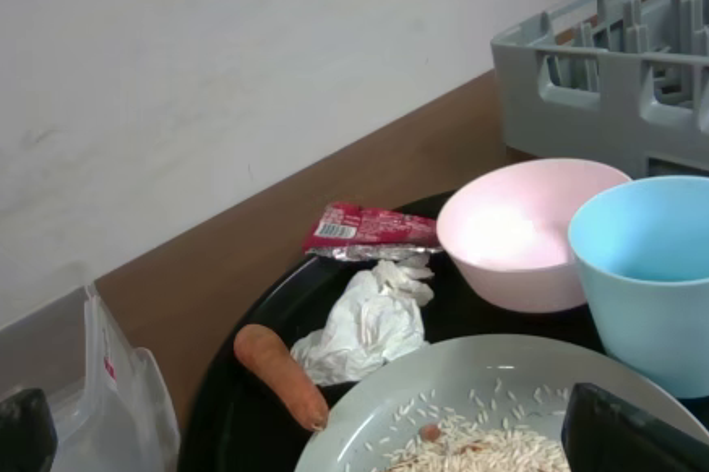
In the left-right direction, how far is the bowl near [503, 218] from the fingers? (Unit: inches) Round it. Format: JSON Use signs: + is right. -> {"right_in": 5}
